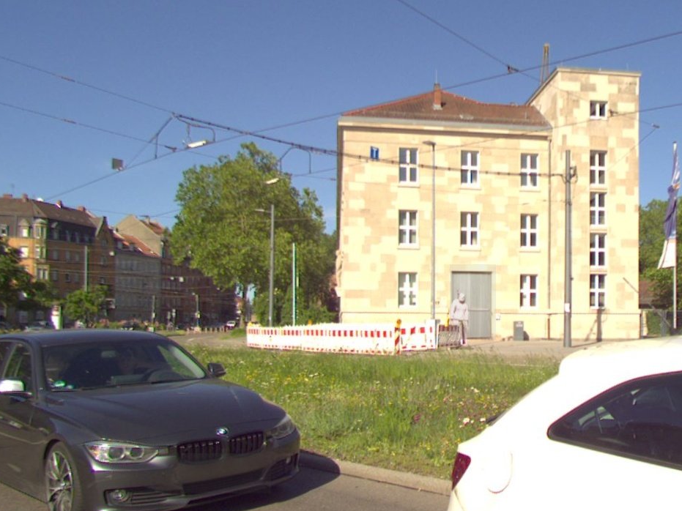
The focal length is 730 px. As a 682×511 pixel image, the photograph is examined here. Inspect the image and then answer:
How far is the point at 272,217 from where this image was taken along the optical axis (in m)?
75.0

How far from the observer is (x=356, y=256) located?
138 feet

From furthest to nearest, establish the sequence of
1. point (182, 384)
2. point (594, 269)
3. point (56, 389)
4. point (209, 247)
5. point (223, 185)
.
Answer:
point (223, 185), point (209, 247), point (594, 269), point (56, 389), point (182, 384)

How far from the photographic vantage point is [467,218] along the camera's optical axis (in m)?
42.4

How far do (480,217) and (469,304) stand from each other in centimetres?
498

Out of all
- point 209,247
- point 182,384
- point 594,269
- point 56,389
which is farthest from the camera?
point 209,247

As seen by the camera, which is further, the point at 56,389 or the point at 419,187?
the point at 419,187

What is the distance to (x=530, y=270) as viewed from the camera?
42.0m

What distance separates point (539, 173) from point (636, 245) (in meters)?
7.03

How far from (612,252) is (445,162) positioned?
36.2 ft

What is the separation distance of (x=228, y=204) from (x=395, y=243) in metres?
30.5

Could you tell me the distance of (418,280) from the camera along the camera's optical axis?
137ft

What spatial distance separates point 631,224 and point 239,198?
40.1m

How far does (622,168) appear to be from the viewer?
135 ft

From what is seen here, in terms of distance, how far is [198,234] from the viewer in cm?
6436

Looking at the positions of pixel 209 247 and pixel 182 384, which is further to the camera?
pixel 209 247

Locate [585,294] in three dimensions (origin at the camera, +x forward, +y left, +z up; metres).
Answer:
(40.34, -14.02, -2.14)

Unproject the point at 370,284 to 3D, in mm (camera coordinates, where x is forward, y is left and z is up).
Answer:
(41823, -1723, -1598)

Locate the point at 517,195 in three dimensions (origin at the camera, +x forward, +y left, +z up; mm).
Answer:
(42406, -10424, 3503)

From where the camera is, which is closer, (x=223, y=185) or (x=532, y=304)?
(x=532, y=304)

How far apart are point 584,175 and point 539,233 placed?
421cm

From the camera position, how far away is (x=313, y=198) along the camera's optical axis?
71.2 metres

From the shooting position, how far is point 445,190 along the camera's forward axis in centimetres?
4236
